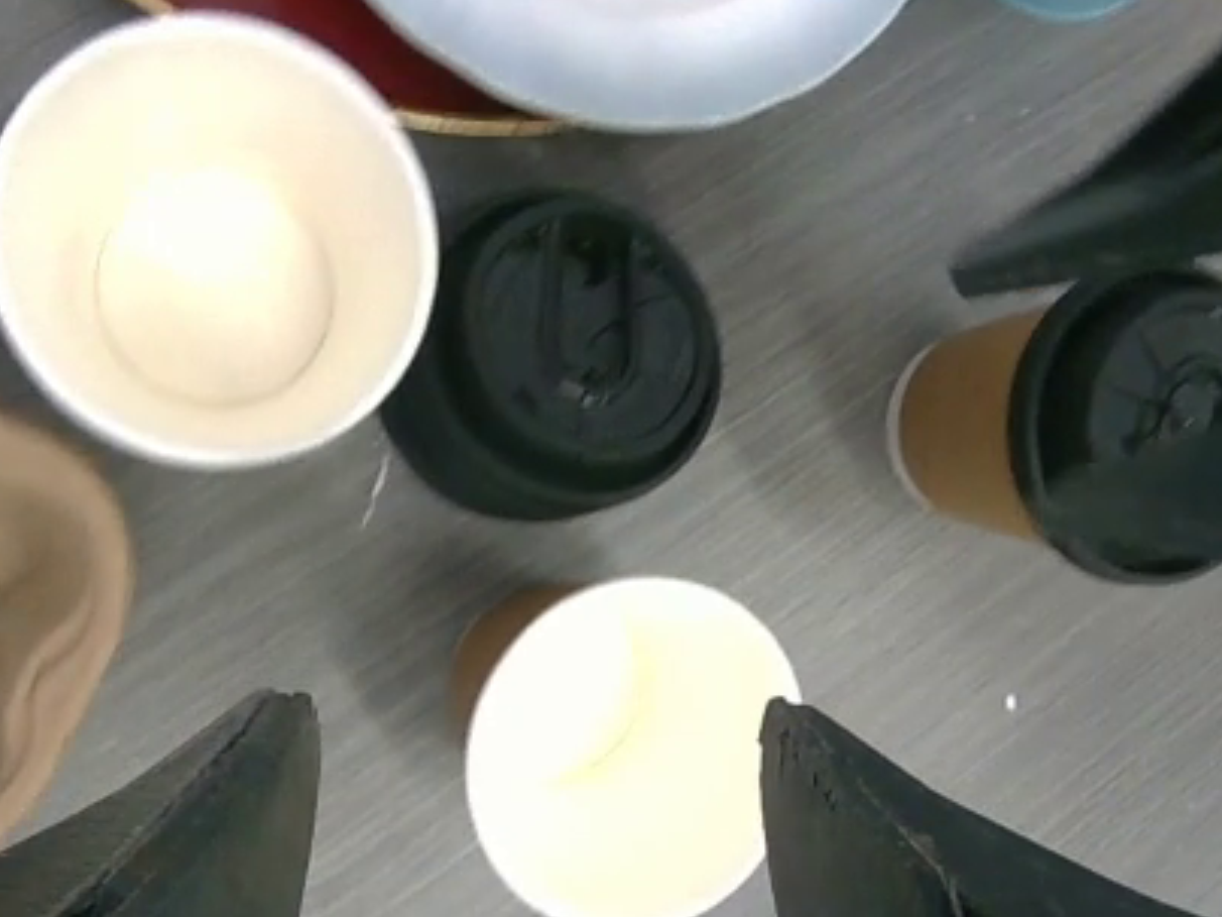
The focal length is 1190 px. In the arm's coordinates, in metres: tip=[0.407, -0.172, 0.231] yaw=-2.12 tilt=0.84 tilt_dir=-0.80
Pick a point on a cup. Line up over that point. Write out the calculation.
Cup: at (207, 204)
Where the gripper would land: (347, 576)
Gap right in the image ≈ -0.039 m
Gap up in the image ≈ 0.102 m
Image right, in the arm's axes = (cos(yaw), sin(yaw)) = (cos(-2.12), sin(-2.12)) = (-0.522, -0.853)
Image up, in the arm's axes = (-sin(yaw), cos(yaw)) = (0.853, -0.522)
Move = gap right × image right + gap up × image up = -0.039 × (-0.522, -0.853) + 0.102 × (0.853, -0.522) = (0.107, -0.020) m
Goal = tip + move = (0.407, -0.172) + (0.107, -0.020) = (0.514, -0.192) m
Length of the move = √(0.107² + (-0.020)²) = 0.109 m
Already lined up (within 0.02 m)? 0.109 ≥ 0.02, so no
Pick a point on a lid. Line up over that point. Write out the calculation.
Lid: at (1141, 361)
Where the gripper would land: (347, 576)
Gap right in the image ≈ 0.193 m
Gap up in the image ≈ 0.061 m
Image right, in the arm's axes = (cos(yaw), sin(yaw)) = (cos(-2.12), sin(-2.12)) = (-0.522, -0.853)
Image up, in the arm's axes = (-sin(yaw), cos(yaw)) = (0.853, -0.522)
Move = gap right × image right + gap up × image up = 0.193 × (-0.522, -0.853) + 0.061 × (0.853, -0.522) = (-0.049, -0.196) m
Goal = tip + move = (0.407, -0.172) + (-0.049, -0.196) = (0.358, -0.368) m
Length of the move = √((-0.049)² + (-0.196)²) = 0.202 m
Already lined up (within 0.02 m)? 0.202 ≥ 0.02, so no
